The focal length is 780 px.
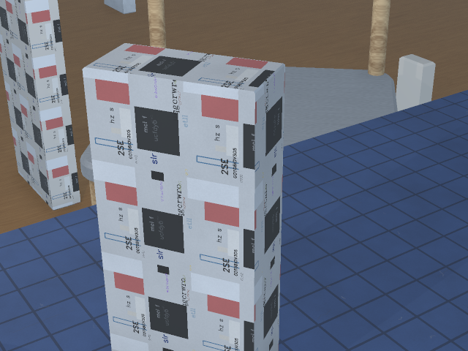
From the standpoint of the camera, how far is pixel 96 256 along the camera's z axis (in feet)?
1.850

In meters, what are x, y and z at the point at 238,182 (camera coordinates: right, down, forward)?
(0.002, 0.003, 0.362)

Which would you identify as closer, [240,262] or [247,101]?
[247,101]

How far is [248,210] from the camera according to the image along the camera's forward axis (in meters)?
0.367

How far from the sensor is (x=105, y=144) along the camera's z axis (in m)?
0.382

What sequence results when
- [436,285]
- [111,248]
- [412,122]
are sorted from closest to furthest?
[111,248]
[436,285]
[412,122]

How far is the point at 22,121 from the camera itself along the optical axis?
73.28 inches

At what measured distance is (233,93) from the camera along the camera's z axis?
1.123 ft

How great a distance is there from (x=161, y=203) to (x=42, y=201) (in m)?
1.564

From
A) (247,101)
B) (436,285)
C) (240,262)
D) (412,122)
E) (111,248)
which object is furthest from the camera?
(412,122)

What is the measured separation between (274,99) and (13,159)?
6.000ft

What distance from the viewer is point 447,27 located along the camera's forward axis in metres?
3.093

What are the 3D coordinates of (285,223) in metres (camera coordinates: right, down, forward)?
(0.040, 0.037, 0.602)

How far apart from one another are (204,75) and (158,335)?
15.3cm

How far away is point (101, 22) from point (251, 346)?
2932 millimetres

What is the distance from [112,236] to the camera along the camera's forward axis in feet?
1.336

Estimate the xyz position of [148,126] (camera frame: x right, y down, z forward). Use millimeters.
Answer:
(-40, -23, 368)

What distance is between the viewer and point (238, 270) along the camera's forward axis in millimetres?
385

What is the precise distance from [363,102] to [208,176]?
0.896 meters

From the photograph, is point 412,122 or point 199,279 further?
point 412,122

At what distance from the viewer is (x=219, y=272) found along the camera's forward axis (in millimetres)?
390

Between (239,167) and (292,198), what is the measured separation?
283 mm

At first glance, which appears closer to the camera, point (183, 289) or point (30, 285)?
point (183, 289)
